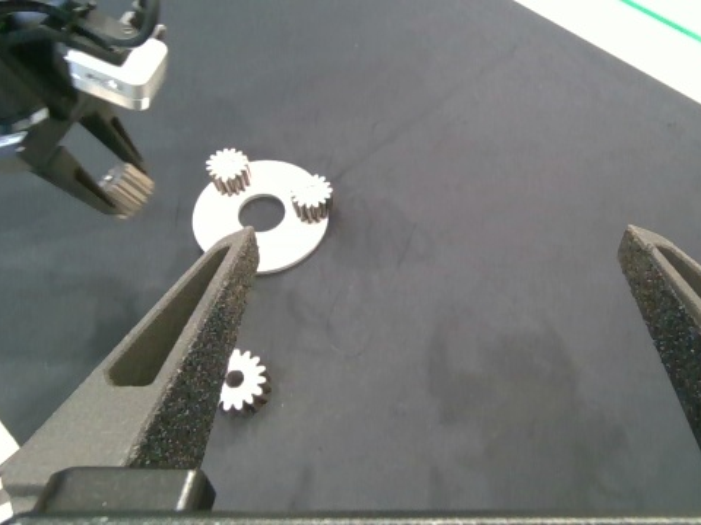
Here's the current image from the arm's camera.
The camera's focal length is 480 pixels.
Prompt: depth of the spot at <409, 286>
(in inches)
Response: 18.5 inches

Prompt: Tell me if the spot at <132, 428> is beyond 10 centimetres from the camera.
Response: no

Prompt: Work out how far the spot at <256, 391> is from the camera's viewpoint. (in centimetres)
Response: 40.5 centimetres

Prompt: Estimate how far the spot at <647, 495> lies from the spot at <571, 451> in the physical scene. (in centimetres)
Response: 6.8 centimetres

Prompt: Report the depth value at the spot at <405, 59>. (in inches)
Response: 25.0 inches

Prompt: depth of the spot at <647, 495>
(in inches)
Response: 14.6 inches

